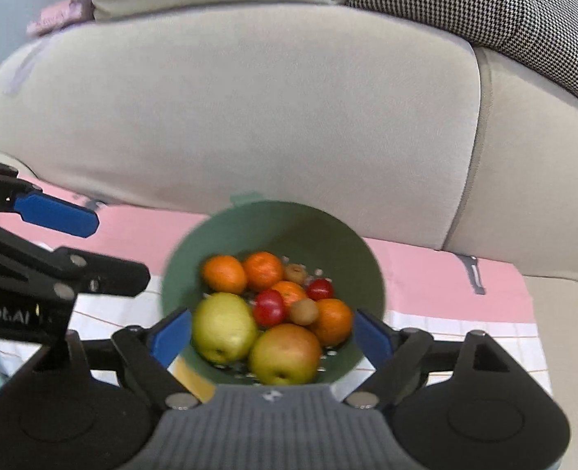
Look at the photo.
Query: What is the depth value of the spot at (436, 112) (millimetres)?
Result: Around 330 millimetres
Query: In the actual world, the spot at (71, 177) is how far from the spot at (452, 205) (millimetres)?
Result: Around 593 millimetres
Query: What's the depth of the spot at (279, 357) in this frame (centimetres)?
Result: Around 22.7 centimetres
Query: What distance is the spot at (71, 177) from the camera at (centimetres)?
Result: Around 42.0 centimetres
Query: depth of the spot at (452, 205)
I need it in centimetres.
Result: Around 37.8 centimetres
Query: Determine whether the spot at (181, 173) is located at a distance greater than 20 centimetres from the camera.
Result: Yes
